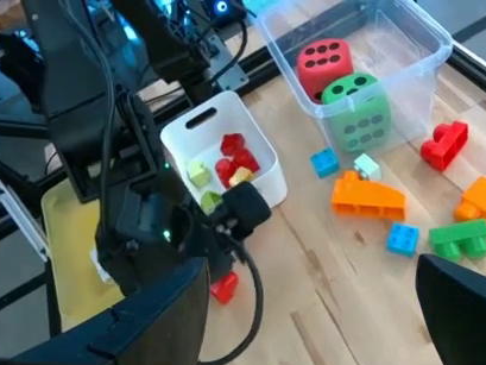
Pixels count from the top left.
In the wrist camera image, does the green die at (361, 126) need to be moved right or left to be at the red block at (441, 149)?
Right.

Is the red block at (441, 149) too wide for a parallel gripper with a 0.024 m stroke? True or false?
True.

